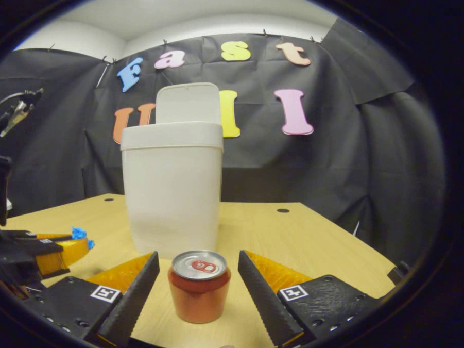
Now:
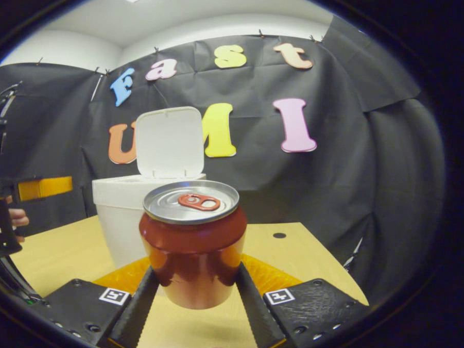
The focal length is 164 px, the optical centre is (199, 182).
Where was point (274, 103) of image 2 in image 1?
[275, 93]
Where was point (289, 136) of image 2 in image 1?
[289, 121]
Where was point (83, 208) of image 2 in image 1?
[82, 189]
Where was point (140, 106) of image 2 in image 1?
[148, 92]
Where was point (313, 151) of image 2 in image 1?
[311, 135]
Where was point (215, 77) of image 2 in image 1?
[221, 68]
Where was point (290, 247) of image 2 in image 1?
[294, 220]
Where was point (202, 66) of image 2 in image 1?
[209, 58]
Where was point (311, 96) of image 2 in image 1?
[309, 89]
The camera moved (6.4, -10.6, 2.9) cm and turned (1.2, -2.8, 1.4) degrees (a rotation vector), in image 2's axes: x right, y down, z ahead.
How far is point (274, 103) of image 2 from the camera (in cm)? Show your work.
Match in image 1: (275, 93)
Lens distortion: too large to triangulate
Depth ≈ 62.6 cm
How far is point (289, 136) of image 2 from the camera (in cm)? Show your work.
Match in image 1: (289, 121)
Lens distortion: too large to triangulate
Depth ≈ 60.7 cm
